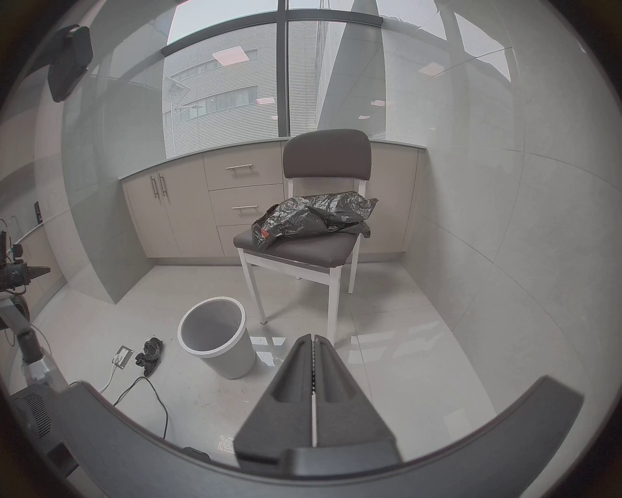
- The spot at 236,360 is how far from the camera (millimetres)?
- Approximately 449 millimetres.
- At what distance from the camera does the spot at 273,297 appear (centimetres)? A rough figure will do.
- I'd estimate 90 centimetres.
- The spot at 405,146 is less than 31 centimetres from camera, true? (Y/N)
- N.
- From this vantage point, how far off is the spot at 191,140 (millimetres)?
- Approximately 1120 millimetres.
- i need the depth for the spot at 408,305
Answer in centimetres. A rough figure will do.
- Looks like 80 centimetres.
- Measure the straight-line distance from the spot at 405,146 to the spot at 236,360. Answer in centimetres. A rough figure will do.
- Around 121 centimetres.
